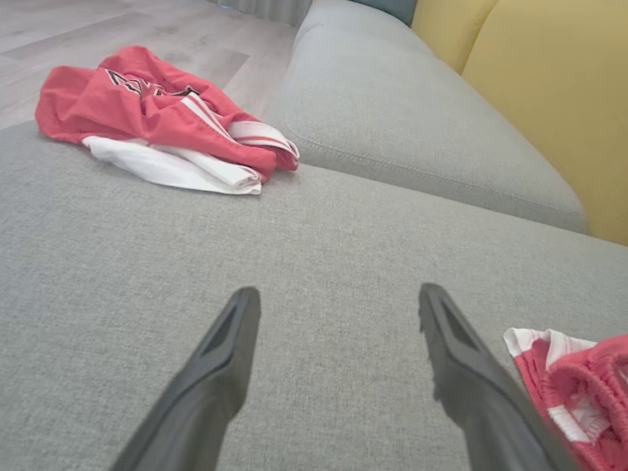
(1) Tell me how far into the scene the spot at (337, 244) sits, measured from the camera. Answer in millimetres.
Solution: Around 302 mm.
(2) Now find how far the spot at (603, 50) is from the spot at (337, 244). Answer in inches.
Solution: Around 32.5 in.
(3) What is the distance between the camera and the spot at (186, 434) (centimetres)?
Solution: Around 6.3 cm.
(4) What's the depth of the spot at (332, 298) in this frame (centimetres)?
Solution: Around 25.1 cm.
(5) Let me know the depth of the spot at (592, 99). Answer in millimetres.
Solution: Around 771 mm.
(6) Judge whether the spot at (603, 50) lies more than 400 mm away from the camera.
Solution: Yes.
